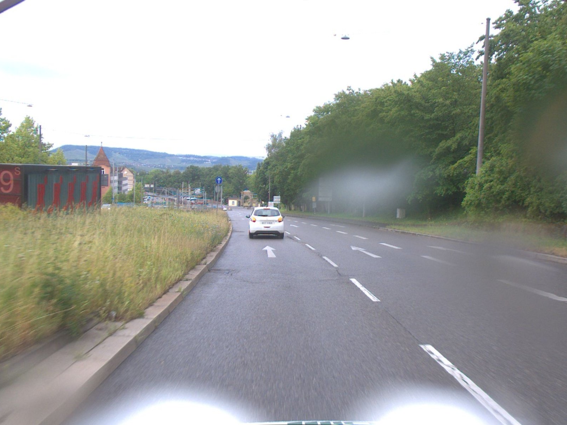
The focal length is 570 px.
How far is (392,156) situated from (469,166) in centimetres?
558

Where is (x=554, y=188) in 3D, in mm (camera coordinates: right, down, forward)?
(9775, -815, 20332)

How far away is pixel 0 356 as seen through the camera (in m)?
4.54

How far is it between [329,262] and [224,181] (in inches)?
1243

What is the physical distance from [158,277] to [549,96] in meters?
16.9

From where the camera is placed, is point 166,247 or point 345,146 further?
point 345,146

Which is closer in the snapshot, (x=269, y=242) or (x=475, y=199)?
(x=269, y=242)

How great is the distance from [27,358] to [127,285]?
3239 mm

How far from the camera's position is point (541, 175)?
911 inches

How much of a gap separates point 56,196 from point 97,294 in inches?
889

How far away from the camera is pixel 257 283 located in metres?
11.8

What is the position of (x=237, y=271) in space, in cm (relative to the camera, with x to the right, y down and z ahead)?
(-113, 137, 1414)

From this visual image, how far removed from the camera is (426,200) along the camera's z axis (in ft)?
146

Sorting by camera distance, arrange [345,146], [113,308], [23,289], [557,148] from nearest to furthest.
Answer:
1. [23,289]
2. [113,308]
3. [557,148]
4. [345,146]

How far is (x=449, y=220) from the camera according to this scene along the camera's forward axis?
1584 inches

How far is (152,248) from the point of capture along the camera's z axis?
1144cm

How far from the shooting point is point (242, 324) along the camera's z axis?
7589 mm

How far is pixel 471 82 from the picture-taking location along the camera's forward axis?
42974mm

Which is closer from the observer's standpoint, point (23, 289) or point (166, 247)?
point (23, 289)

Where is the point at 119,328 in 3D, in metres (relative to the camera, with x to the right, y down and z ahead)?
(-1.86, 1.25, 6.56)

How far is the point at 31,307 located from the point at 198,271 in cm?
747

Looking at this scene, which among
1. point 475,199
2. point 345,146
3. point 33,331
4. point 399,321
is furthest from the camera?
point 345,146

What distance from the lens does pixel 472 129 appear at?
38528 millimetres
